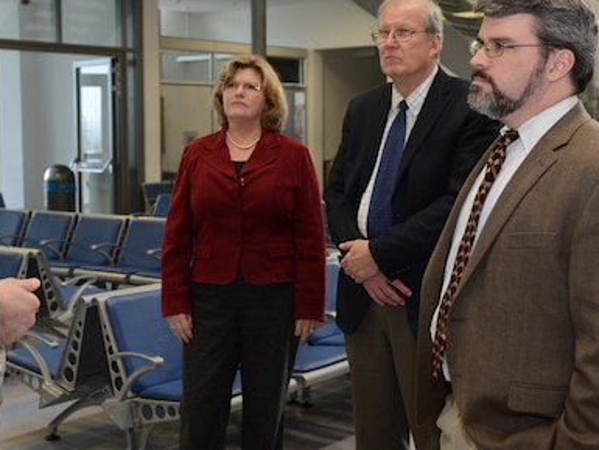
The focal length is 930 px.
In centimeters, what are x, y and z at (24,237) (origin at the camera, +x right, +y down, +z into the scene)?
(-240, 11, 801)

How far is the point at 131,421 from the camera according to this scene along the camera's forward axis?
3.96m

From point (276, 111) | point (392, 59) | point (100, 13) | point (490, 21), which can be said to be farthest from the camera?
point (100, 13)

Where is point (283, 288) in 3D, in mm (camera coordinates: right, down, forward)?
(-57, 224, 3284)

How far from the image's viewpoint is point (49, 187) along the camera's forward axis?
12.4 m

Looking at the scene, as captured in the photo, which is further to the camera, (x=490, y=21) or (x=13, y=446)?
(x=13, y=446)

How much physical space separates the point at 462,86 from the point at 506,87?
100 cm

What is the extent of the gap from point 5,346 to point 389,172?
159 cm

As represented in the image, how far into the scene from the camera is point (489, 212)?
1911 millimetres

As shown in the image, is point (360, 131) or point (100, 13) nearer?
point (360, 131)

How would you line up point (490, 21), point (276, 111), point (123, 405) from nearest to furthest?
point (490, 21), point (276, 111), point (123, 405)

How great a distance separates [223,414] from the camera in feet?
11.0

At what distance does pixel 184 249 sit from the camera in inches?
129

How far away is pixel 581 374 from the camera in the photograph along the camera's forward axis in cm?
172

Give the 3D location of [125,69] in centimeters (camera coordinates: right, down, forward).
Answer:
(-243, -217, 1284)

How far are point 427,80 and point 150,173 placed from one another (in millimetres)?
10504

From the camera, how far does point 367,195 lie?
295cm

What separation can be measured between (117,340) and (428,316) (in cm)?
224

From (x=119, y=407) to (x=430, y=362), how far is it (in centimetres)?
219

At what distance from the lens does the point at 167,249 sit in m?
3.28

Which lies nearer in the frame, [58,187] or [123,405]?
[123,405]

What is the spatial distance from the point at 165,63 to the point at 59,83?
1717mm

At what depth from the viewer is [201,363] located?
10.7 feet
